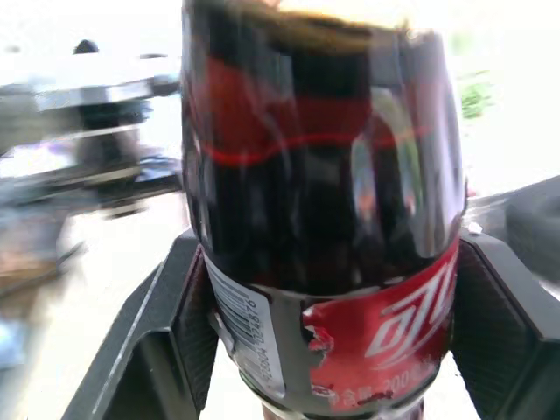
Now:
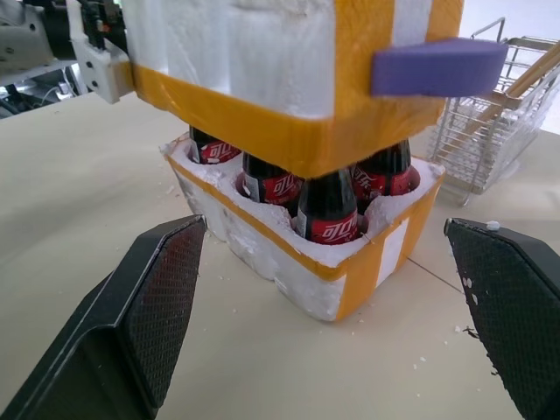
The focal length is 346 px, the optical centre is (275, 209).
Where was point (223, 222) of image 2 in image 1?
out of view
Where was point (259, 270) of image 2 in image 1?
out of view
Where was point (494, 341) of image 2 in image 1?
on the gripper
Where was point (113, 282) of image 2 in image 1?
on the gripper
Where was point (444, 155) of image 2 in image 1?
out of view
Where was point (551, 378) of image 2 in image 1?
on the gripper
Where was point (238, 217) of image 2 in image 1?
out of view
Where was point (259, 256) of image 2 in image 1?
out of view
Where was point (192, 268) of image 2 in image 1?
on the gripper
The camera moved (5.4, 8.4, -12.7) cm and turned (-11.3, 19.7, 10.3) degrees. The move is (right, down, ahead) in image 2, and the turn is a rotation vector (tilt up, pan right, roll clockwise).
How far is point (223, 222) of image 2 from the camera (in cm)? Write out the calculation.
Match in image 1: out of view, so can't triangulate
Estimated depth ≈ 35.1 cm
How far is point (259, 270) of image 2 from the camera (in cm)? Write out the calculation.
Match in image 1: out of view, so can't triangulate
Estimated depth ≈ 34.8 cm
